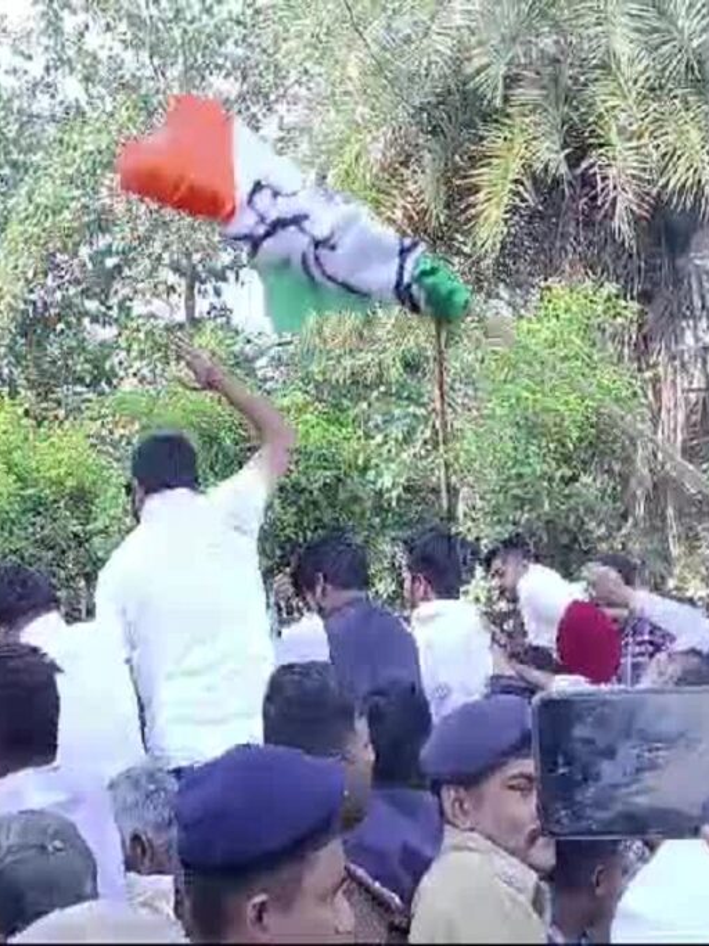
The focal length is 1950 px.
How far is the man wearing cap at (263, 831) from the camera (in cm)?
212.9
